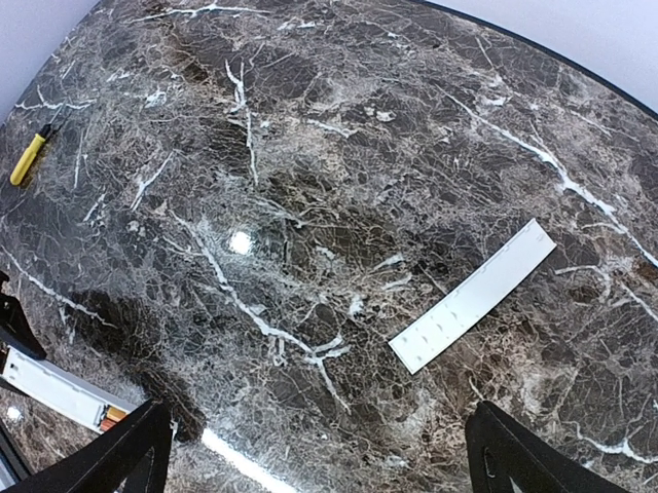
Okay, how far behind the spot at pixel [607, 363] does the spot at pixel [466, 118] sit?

7.4 centimetres

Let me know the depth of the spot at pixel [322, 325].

25.5 centimetres

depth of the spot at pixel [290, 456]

23.2 centimetres

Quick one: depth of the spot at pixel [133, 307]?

28.9 centimetres

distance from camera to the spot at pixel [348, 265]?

26.3 centimetres

